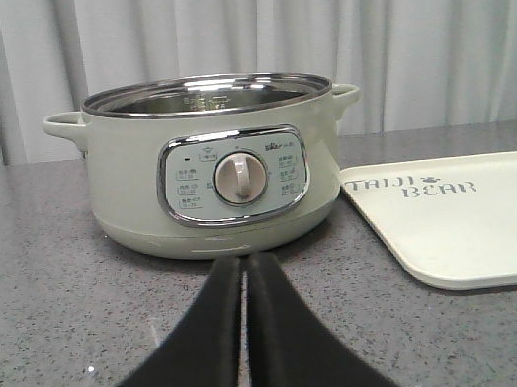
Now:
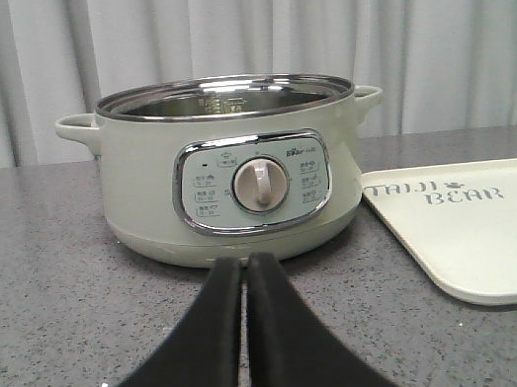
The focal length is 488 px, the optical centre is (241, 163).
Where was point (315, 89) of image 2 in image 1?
[295, 87]
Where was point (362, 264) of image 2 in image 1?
[339, 253]
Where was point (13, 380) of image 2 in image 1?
[3, 365]
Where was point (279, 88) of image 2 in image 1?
[261, 86]
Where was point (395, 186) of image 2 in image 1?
[374, 180]
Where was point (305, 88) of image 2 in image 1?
[286, 86]
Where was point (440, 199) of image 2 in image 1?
[416, 193]
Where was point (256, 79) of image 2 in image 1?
[239, 78]
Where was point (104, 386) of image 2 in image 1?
[90, 369]
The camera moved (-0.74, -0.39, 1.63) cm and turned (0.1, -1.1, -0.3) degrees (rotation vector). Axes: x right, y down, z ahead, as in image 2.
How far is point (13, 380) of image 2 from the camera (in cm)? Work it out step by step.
Same point in image 1: (3, 365)
Lens distortion: small
Corrected for the turn = (3, 365) rotated by (-0.1, 1.1, 0.3) degrees = (13, 363)
Disparity in y = 363 - 380 = -17 px
Pixels from centre = 363 - 163 = 200 px
Depth = (focal length × move down - pixels from centre × move ahead) / disparity = (488 × (-0.39) - 200 × 1.63) / (-17) = (-190.32 - 326) / (-17) = -516.32 / (-17) = 30.4 cm
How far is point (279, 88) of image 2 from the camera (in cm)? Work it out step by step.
Same point in image 1: (261, 86)
Lens distortion: small
Corrected for the turn = (261, 86) rotated by (-0.1, 1.1, 0.3) degrees = (271, 87)
Disparity in x = 271 - 279 = -8 px, too small to triangulate
Estimated depth ≈ 54.7 cm
